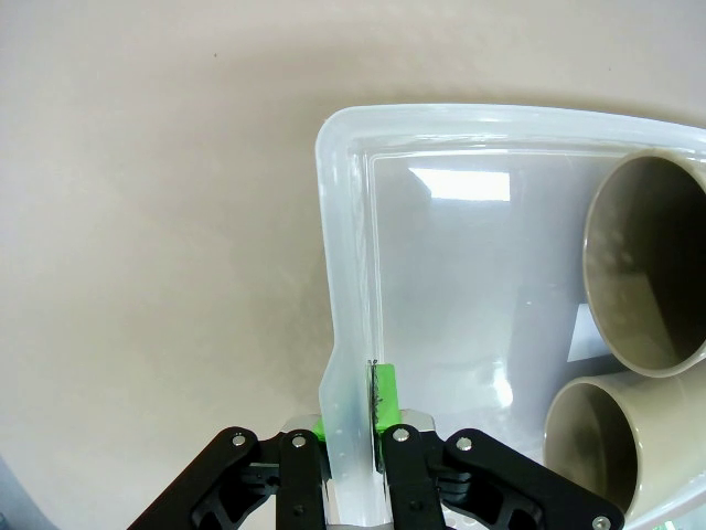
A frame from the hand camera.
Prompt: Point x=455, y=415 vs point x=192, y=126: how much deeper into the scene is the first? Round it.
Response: Approximately 3 cm.

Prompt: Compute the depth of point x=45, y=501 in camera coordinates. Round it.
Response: Close to 28 cm.

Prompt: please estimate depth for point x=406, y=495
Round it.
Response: Close to 8 cm.

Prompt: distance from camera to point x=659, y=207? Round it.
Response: Its depth is about 14 cm.

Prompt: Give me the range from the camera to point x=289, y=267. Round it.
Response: Maybe 18 cm.

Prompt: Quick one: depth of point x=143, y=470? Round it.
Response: Its depth is about 24 cm.

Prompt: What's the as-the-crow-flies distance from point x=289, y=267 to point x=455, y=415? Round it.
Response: The distance is about 11 cm.

